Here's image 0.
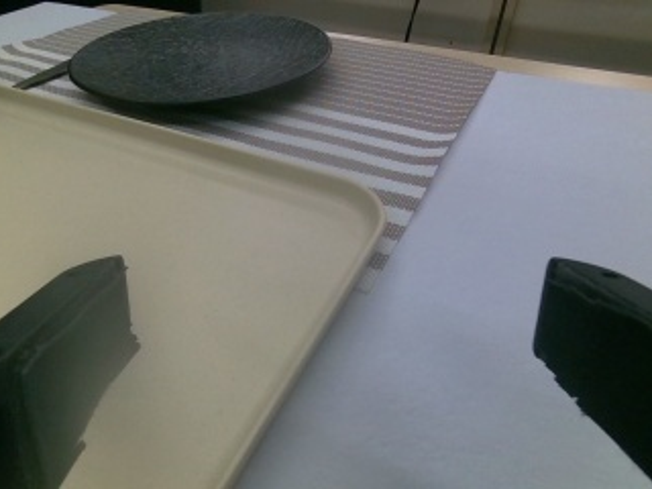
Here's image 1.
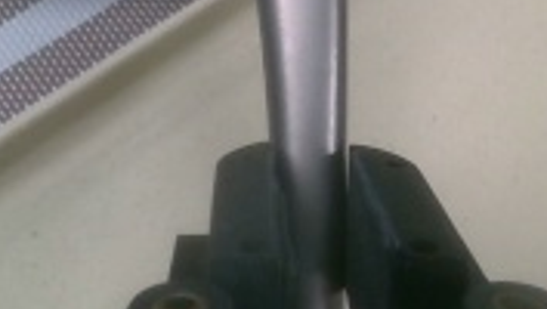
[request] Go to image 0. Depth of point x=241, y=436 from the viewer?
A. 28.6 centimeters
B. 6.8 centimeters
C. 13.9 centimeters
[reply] C
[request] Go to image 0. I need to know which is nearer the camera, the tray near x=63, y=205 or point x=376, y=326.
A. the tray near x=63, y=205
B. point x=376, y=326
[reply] B
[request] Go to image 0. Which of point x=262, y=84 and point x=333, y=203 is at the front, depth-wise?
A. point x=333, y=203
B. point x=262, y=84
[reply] A
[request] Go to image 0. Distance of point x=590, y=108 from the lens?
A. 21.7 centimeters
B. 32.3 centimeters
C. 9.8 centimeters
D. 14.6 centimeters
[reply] B
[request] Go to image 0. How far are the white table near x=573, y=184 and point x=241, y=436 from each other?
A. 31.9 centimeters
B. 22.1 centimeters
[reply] B
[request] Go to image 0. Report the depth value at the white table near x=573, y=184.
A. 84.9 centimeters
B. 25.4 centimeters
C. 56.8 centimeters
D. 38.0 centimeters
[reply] B
